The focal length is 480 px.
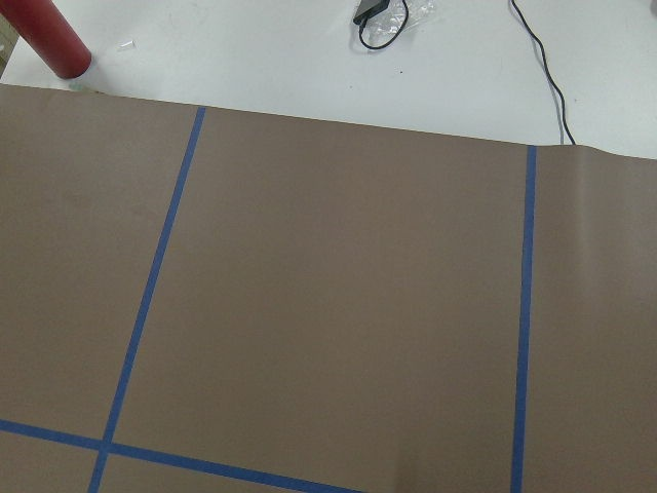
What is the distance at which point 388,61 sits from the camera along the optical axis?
0.726m

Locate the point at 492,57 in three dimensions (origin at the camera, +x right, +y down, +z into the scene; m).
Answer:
(0.246, -0.290, 0.720)

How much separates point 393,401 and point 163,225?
1.052 feet

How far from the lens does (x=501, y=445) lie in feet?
1.509

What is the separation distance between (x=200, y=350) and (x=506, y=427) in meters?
0.318

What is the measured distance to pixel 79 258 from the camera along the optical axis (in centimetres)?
54.5

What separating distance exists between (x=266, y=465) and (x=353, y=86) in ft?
1.732

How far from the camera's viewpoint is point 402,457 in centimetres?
46.2

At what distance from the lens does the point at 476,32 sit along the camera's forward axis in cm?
73.5

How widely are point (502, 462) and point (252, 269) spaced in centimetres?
31.8

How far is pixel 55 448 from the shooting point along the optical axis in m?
0.482

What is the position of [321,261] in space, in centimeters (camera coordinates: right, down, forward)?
(-0.8, 1.3, 52.7)

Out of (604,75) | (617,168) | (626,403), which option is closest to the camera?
(626,403)

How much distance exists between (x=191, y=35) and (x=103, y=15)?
16.1cm

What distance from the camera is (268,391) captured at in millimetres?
488

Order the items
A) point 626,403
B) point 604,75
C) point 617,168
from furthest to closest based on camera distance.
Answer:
point 604,75 → point 617,168 → point 626,403

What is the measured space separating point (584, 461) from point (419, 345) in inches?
7.30

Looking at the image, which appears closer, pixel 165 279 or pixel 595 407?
pixel 595 407

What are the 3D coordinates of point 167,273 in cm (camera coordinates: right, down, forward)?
(-18.0, 2.7, 53.3)

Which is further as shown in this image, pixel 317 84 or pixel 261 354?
pixel 317 84

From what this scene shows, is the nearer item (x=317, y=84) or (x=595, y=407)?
(x=595, y=407)

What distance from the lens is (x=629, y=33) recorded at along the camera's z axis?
721 mm

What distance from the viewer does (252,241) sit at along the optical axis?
0.539 meters
